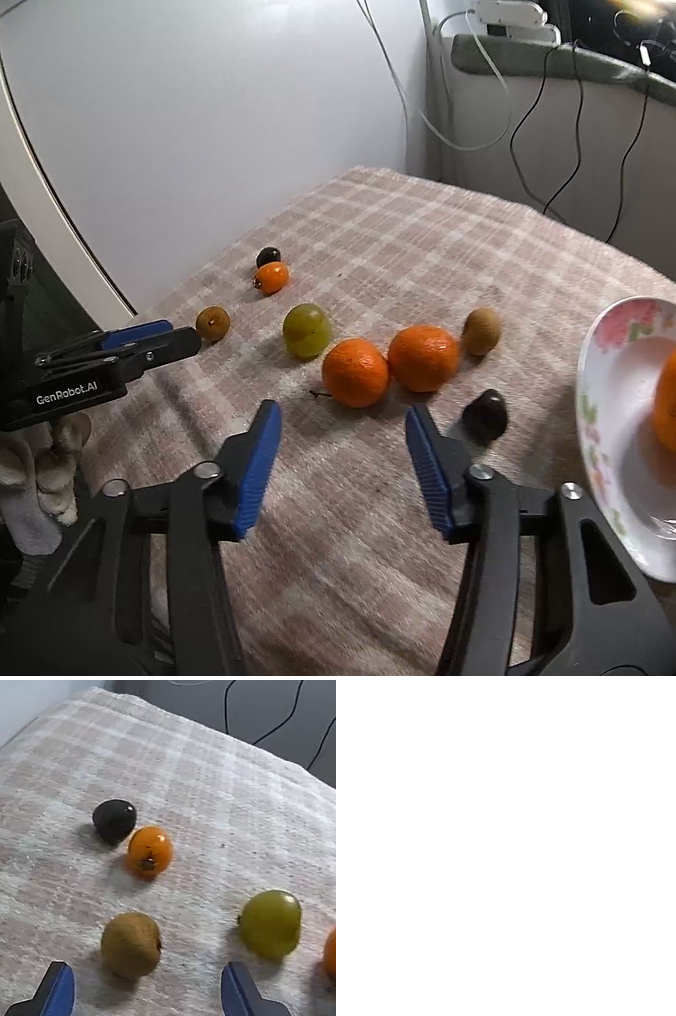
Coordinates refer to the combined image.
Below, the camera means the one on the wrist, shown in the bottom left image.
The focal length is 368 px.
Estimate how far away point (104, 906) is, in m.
0.170
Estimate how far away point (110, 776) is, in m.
0.246
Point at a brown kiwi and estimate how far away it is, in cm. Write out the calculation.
Location: (130, 945)
Edges: (131, 911), (131, 981)
Apparent size = 981 − 911 = 70 px
Real size ≈ 2.8 cm
Distance from the camera = focal length × real size ÷ apparent size = 368 × 2.8 ÷ 70 = 14.7 cm
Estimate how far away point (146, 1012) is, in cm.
14.0
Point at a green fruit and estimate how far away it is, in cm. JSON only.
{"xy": [271, 924], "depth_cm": 17.0}
